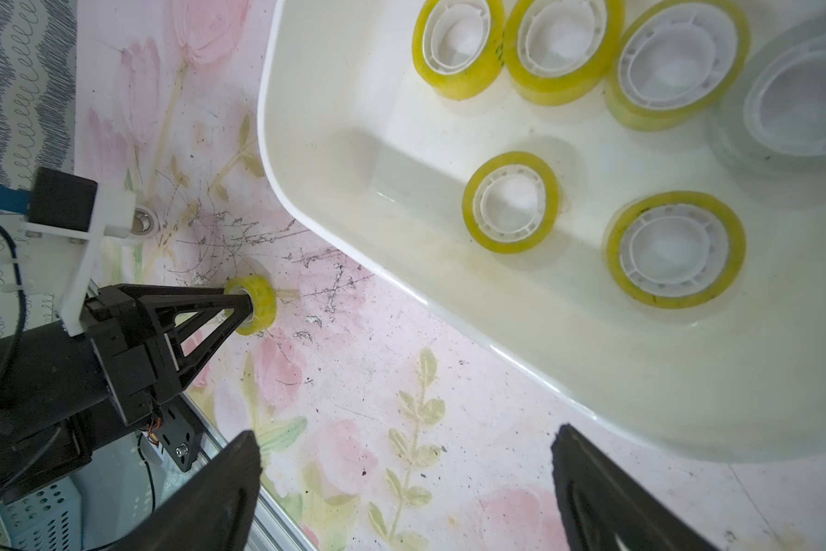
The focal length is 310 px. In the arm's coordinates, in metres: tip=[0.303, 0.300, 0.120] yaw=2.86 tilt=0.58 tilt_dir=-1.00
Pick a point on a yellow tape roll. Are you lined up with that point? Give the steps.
Yellow tape roll: at (458, 33)
Where the gripper would land: (481, 341)
Error right in the image ≈ -0.016 m
Error up in the image ≈ 0.164 m
Image right, in the arm's axes = (cos(yaw), sin(yaw)) = (cos(2.86), sin(2.86)) = (-0.961, 0.278)
Image up, in the arm's axes = (-sin(yaw), cos(yaw)) = (-0.278, -0.961)
Move = error right × image right + error up × image up = -0.016 × (-0.961, 0.278) + 0.164 × (-0.278, -0.961) = (-0.030, -0.162) m
Target = tip + move = (0.303, 0.300) + (-0.030, -0.162) = (0.273, 0.138) m
Distance to move = √((-0.030)² + (-0.162)²) = 0.165 m
Lined up (within 0.02 m)? 0.165 ≥ 0.02, so no
